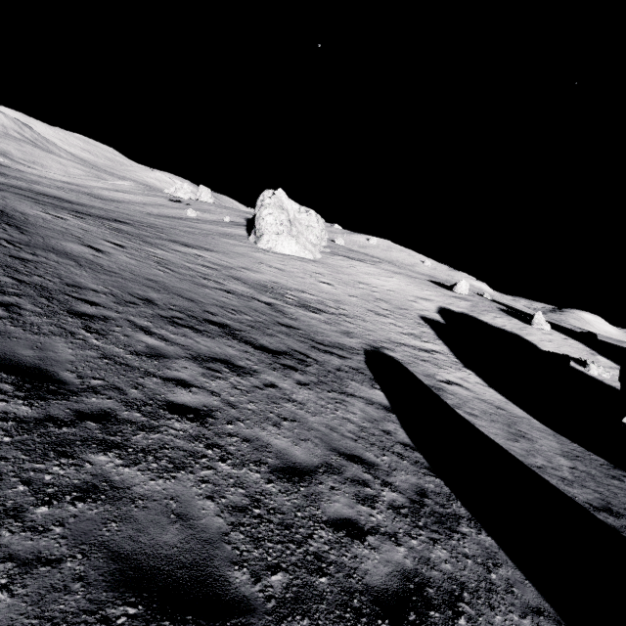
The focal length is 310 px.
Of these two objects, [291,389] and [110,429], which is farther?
[291,389]

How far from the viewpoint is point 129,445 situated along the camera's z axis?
4.20 meters

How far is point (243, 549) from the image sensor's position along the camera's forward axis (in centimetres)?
346

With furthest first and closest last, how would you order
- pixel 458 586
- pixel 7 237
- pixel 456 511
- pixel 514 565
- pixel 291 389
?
pixel 7 237, pixel 291 389, pixel 456 511, pixel 514 565, pixel 458 586

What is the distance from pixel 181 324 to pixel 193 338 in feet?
3.40

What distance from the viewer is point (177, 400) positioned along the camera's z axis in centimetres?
574

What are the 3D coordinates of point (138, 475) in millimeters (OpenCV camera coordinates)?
(-2117, 1975, 3795)

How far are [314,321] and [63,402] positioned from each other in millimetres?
13568

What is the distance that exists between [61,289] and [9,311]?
235cm

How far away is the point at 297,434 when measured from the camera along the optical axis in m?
6.34

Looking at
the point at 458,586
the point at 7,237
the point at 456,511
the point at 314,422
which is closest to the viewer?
the point at 458,586

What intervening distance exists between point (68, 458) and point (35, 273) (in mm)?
7589

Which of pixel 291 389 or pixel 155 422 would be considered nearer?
pixel 155 422

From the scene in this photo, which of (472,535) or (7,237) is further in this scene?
(7,237)

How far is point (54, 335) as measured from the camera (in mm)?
6074

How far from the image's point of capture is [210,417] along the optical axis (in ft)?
18.6

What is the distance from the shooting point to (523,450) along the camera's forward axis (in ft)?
36.4

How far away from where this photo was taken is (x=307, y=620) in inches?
119

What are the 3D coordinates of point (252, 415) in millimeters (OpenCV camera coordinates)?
(-1219, 2072, 6344)

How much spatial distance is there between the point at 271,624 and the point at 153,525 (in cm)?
149

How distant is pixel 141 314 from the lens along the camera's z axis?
9023mm

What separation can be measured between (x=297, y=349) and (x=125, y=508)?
8.92m

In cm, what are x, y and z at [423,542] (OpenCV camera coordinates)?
(168, 350, 478)
